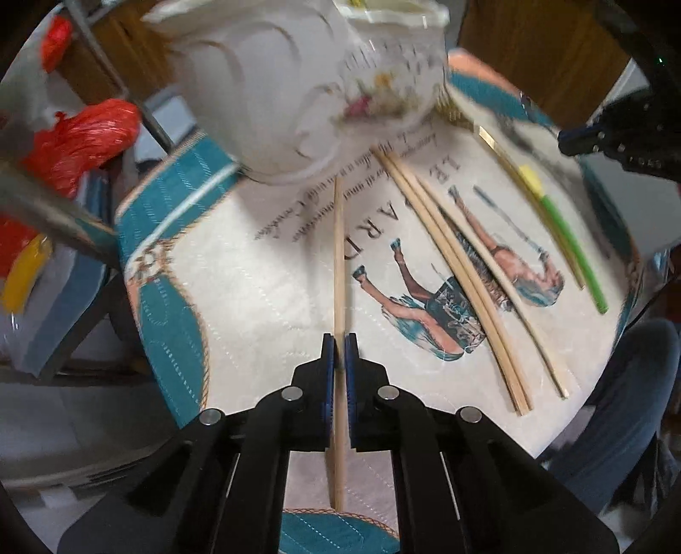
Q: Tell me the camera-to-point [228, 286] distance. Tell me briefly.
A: From the viewpoint of this photo, point [228, 286] is 147 millimeters away.
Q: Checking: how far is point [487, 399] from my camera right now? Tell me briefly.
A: From where the picture was taken, point [487, 399] is about 123 millimeters away.
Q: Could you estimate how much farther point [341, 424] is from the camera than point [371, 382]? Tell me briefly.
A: Subtracting the depth of point [371, 382] from that of point [341, 424] gives 26 millimeters.
